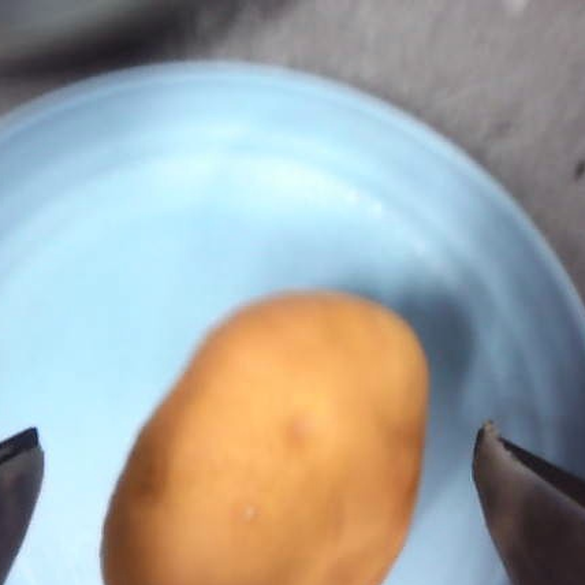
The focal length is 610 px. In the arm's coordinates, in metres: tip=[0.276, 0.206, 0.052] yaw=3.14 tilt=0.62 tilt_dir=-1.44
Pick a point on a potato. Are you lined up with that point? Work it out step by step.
Potato: at (278, 466)
Going straight down, the gripper lands at: (260, 445)
Offset right in the picture ≈ 0.005 m
Offset up in the picture ≈ -0.005 m
Picture right, in the arm's axes = (cos(yaw), sin(yaw)) = (cos(3.14), sin(3.14)) = (-1.000, 0.002)
Picture up, in the arm's axes = (-sin(yaw), cos(yaw)) = (-0.002, -1.000)
Move = offset right * picture right + offset up * picture up = 0.005 * (-1.000, 0.002) + (-0.005) * (-0.002, -1.000) = (-0.005, 0.005) m
New position = tip + move = (0.276, 0.206) + (-0.005, 0.005) = (0.271, 0.211) m
Length of the move = sqrt((-0.005)^2 + 0.005^2) = 0.007 m
Lined up (within 0.02 m)? 0.007 < 0.02, so yes
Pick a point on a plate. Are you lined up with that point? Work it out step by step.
Plate: at (88, 246)
Going straight down, the gripper lands at: (260, 445)
Offset right in the picture ≈ -0.053 m
Offset up in the picture ≈ 0.057 m
Picture right, in the arm's axes = (cos(yaw), sin(yaw)) = (cos(3.14), sin(3.14)) = (-1.000, 0.002)
Picture up, in the arm's axes = (-sin(yaw), cos(yaw)) = (-0.002, -1.000)
Move = offset right * picture right + offset up * picture up = -0.053 * (-1.000, 0.002) + 0.057 * (-0.002, -1.000) = (0.053, -0.057) m
New position = tip + move = (0.276, 0.206) + (0.053, -0.057) = (0.329, 0.149) m
Length of the move = sqrt(0.053^2 + (-0.057)^2) = 0.078 m
Lined up (within 0.02 m)? 0.078 >= 0.02, so no
